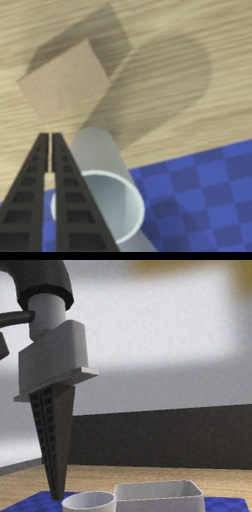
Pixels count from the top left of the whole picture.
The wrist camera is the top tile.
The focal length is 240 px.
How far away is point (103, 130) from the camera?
283 millimetres

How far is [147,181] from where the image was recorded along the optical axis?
0.325 metres

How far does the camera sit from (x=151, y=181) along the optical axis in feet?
1.068

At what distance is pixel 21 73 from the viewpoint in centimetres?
24.9

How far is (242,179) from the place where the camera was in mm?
339

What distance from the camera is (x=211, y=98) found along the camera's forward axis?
295 millimetres

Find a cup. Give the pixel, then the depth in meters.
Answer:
(105,188), 0.264 meters

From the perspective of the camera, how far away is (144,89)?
279 millimetres

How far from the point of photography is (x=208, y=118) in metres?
0.303

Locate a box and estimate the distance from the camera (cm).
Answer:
(64,80), 22.4 cm
